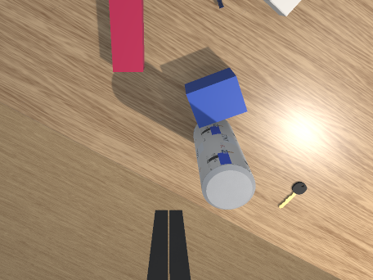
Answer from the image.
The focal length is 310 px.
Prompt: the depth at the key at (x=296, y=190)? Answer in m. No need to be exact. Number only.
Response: 0.48

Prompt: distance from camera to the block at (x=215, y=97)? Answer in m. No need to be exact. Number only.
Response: 0.37

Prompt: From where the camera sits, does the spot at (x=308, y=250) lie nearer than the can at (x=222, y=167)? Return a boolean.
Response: False

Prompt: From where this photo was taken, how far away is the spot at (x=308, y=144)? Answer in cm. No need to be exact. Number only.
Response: 45

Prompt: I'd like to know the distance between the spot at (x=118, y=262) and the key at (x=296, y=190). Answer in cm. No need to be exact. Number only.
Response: 128

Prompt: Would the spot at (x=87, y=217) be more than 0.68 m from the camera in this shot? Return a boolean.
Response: True

